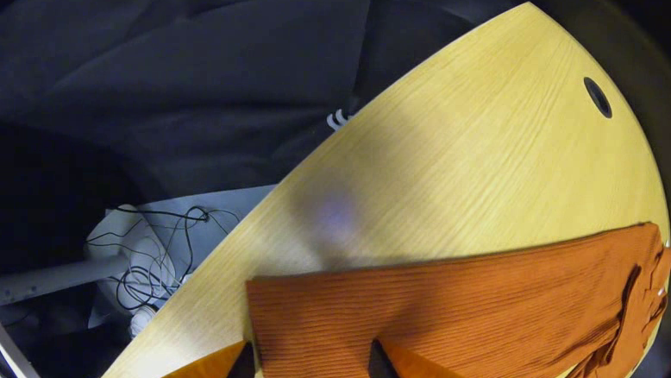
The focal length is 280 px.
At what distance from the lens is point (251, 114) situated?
711 millimetres

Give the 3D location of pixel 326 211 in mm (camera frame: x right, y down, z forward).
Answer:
(-4, 12, 129)

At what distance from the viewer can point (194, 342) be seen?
0.361 ft

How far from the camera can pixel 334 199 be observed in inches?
5.12

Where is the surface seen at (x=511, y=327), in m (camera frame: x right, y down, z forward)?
(0.116, 0.092, 0.128)

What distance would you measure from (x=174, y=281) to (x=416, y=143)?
1.072 meters

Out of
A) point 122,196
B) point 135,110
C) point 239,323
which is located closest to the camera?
point 239,323

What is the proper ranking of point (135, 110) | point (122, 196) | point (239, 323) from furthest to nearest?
1. point (122, 196)
2. point (135, 110)
3. point (239, 323)

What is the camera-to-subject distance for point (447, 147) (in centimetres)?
14.1

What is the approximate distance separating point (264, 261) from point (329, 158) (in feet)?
0.210

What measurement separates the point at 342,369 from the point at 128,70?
22.00 inches

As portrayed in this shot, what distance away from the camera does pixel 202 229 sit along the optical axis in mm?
946

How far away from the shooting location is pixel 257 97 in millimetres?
629

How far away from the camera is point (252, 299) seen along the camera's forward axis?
0.116 meters

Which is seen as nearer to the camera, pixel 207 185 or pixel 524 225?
pixel 524 225

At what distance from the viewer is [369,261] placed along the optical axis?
127 mm

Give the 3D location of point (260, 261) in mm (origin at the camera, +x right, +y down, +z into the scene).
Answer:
(-35, 38, 122)

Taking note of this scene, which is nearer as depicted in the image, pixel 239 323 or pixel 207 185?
pixel 239 323

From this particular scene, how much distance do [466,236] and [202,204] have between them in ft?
3.299

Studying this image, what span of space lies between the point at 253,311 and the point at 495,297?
0.446 ft

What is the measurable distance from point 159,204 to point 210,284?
3.329ft

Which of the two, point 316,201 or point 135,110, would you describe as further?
point 135,110

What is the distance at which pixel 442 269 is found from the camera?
0.423ft
